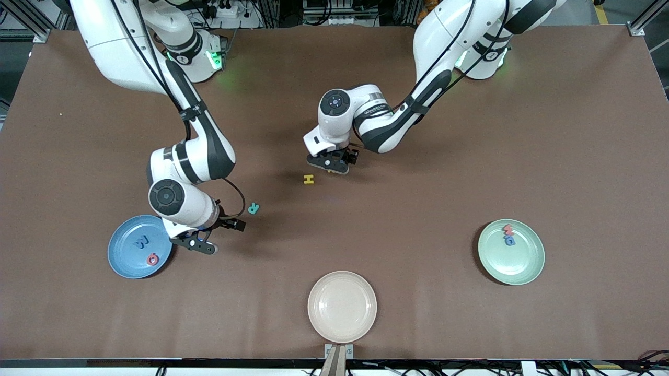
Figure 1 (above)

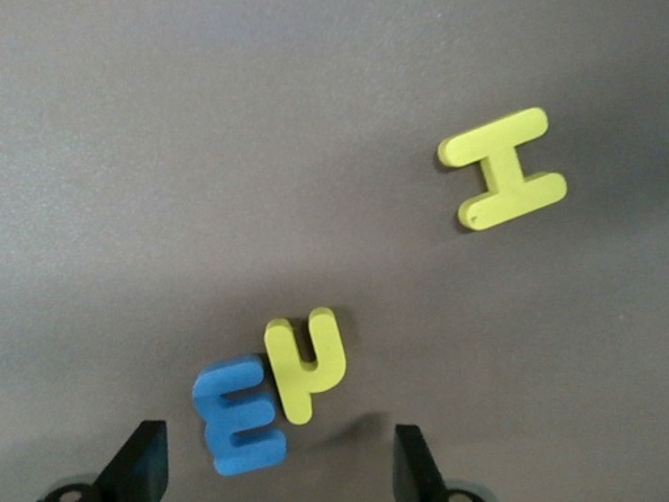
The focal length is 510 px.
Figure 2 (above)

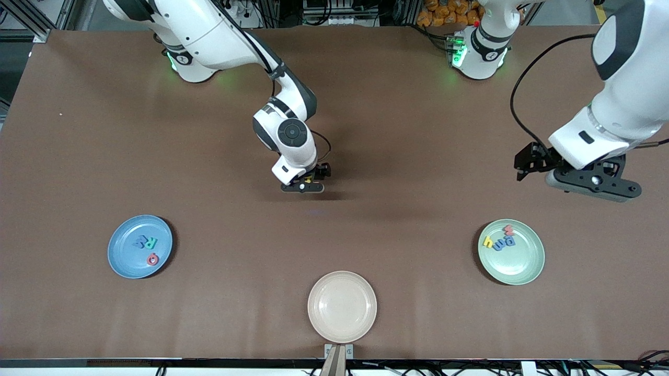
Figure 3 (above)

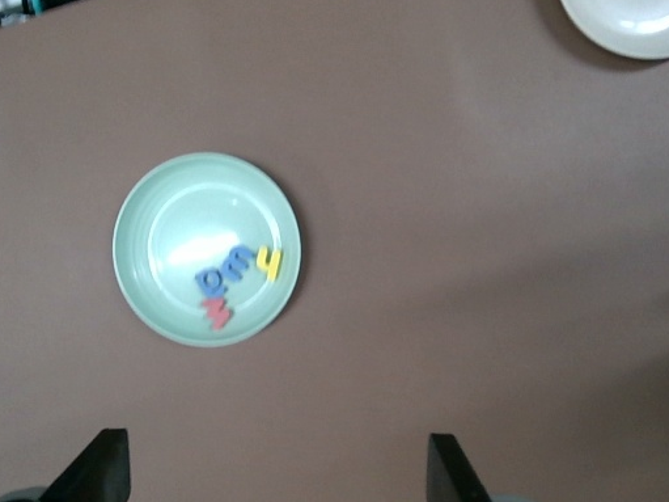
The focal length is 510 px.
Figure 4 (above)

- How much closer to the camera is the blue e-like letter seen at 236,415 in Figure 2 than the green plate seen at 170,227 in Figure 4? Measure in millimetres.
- 389 millimetres
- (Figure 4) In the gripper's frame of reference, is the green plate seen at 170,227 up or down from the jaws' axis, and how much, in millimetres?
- 70 millimetres up
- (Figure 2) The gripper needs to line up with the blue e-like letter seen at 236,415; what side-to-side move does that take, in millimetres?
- 14 millimetres to the left
